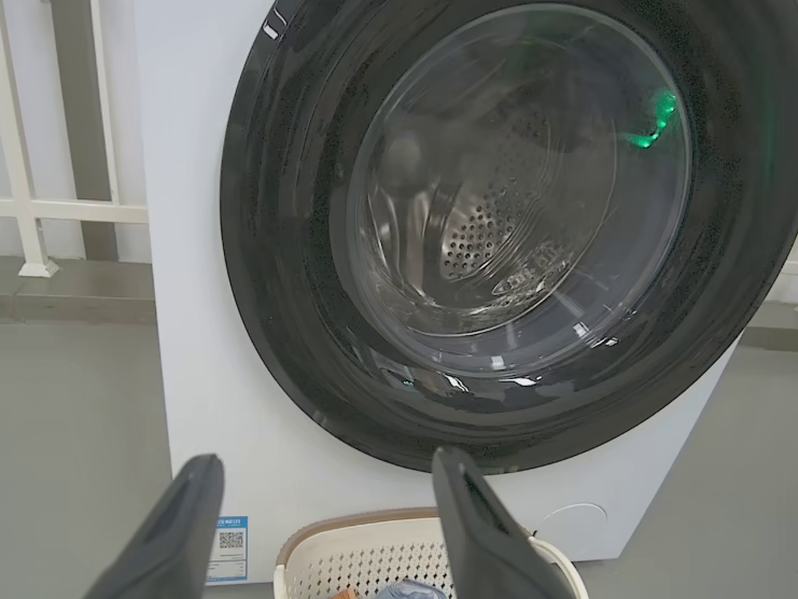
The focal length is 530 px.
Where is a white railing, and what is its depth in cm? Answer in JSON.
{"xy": [22, 206], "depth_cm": 106.8}
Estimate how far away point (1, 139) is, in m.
0.99
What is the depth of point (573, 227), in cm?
48.6
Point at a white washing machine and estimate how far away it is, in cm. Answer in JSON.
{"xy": [480, 184], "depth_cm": 45.6}
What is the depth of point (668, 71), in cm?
37.9
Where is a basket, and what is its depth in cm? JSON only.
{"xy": [361, 551], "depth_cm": 57.8}
